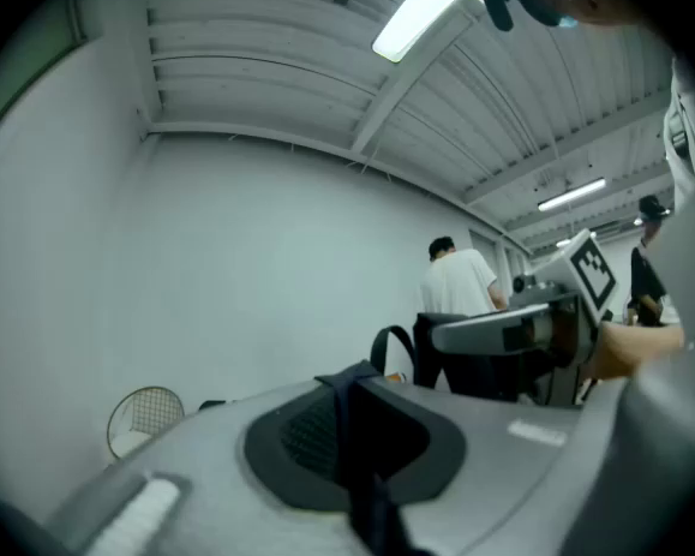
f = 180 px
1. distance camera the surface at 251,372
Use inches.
Around 43.3 inches.
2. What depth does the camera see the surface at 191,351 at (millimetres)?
Somewhere near 952 millimetres.
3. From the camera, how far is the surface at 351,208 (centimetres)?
It's about 179.8 centimetres away.
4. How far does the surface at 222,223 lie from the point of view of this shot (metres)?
The surface at 222,223 sits about 1.235 metres away.
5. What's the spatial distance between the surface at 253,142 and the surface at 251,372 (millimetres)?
About 2132 millimetres.
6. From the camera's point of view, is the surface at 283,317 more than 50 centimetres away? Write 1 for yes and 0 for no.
1
